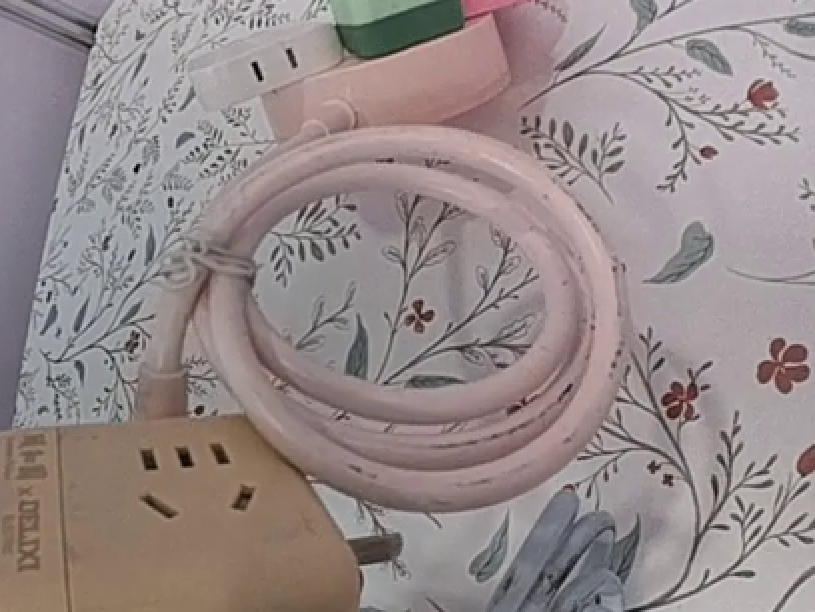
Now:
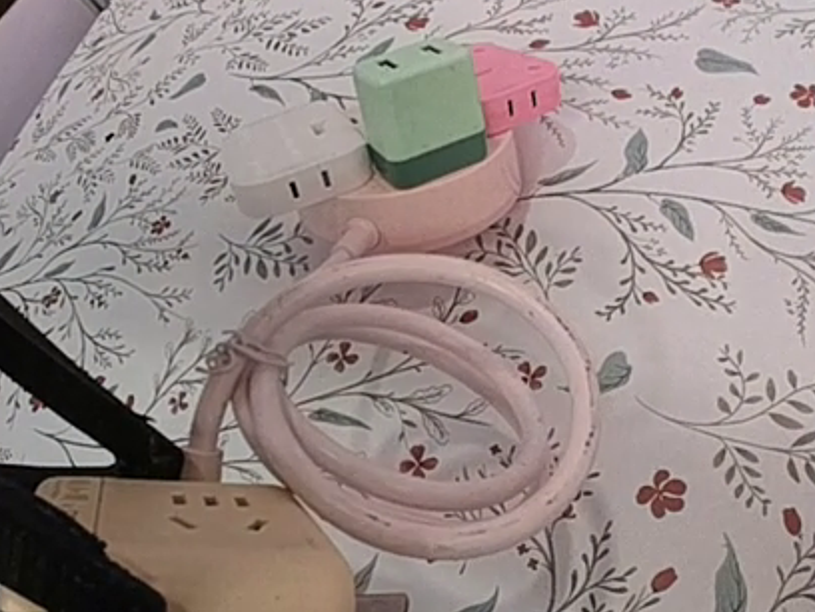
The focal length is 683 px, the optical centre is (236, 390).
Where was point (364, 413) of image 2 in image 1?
[455, 367]
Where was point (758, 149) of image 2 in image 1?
out of view
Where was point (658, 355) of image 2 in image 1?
[735, 212]
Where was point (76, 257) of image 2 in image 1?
[143, 295]
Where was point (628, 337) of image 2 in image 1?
[698, 203]
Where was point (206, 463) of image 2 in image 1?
moved
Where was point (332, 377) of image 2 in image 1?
[415, 340]
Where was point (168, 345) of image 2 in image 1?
hidden
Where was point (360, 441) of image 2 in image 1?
[461, 398]
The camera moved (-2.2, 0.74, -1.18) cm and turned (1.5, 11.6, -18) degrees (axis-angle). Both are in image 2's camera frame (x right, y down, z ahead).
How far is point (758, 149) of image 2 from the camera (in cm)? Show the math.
Match in image 1: out of view, so can't triangulate
Estimated depth ≈ 21.8 cm
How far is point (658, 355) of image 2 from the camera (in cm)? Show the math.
Match in image 1: (735, 212)
Lens distortion: too large to triangulate
Estimated depth ≈ 21.7 cm
